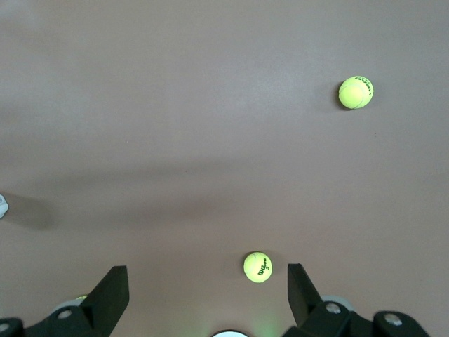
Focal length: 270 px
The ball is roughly 7 cm across.
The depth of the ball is 64 cm.
